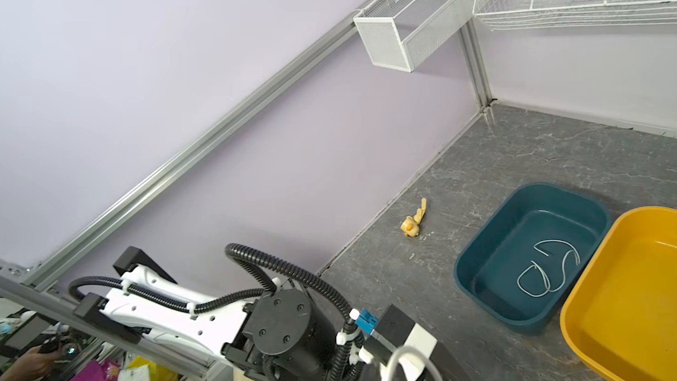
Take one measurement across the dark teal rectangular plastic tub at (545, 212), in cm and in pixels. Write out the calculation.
Physical span ≈ 24.0 cm
Opposite edges: (488, 311), (570, 191)
Span in the image = √((570 - 488)² + (311 - 191)²) = 145 px
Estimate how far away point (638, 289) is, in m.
0.455
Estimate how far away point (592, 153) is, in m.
0.645
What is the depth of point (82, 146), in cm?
51.5
